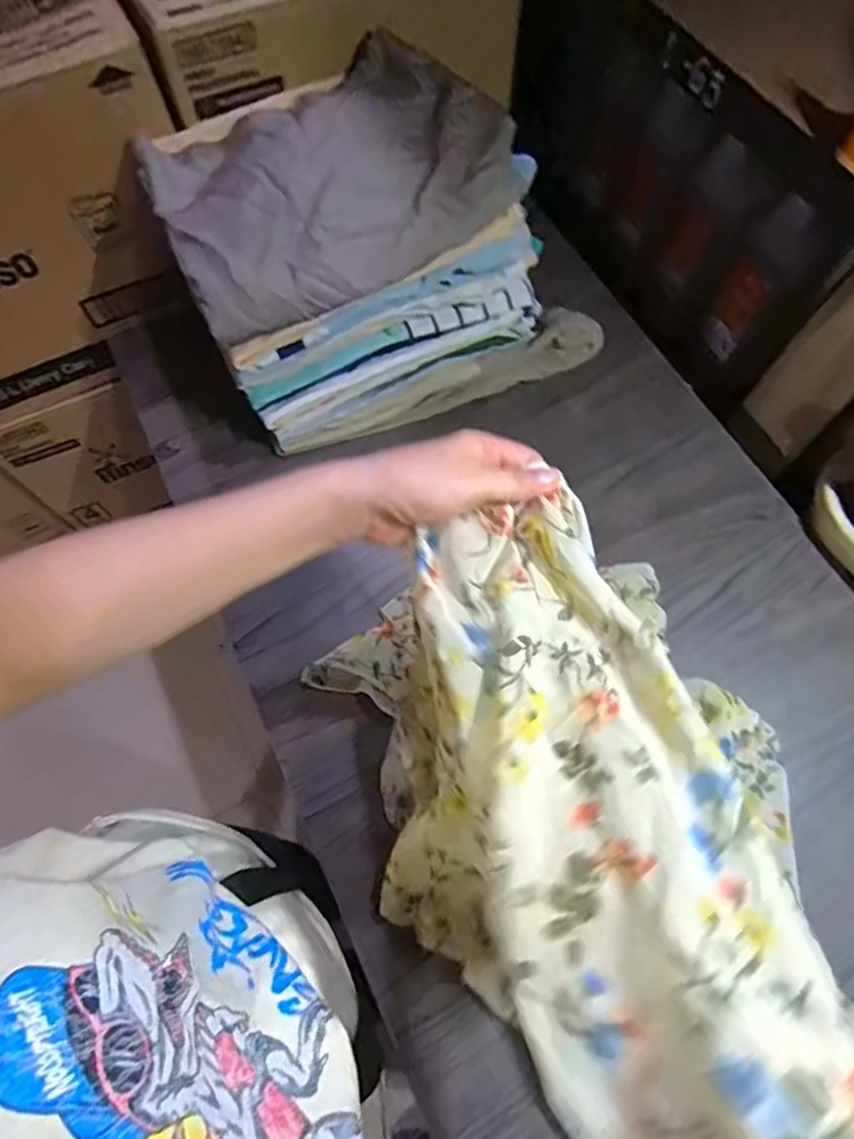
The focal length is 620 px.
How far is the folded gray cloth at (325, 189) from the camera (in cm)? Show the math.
Opposite edges: (179, 268), (507, 110)
True size ≈ 35.0 cm
Size in the image = sqrt((507 - 179)^2 + (268 - 110)^2) = 364 px
Distance from the camera = focal length * true size / size in the image = 620 * 35.0 / 364 = 59.6 cm
